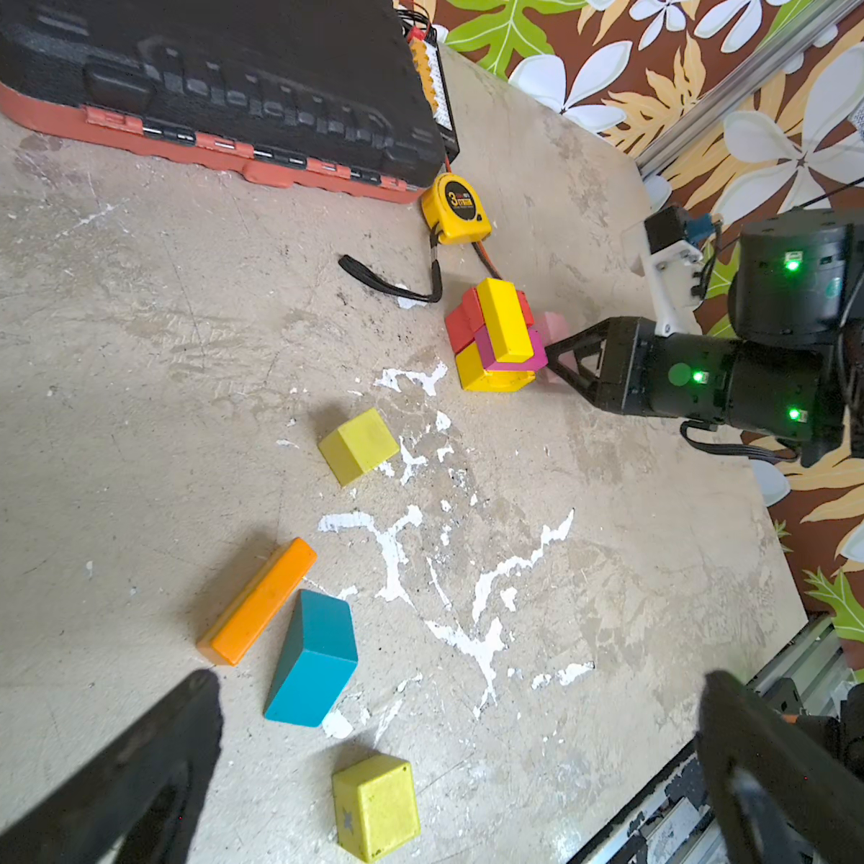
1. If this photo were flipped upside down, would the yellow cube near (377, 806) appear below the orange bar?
no
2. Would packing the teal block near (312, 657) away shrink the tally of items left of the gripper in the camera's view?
yes
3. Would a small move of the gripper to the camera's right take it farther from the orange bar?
yes
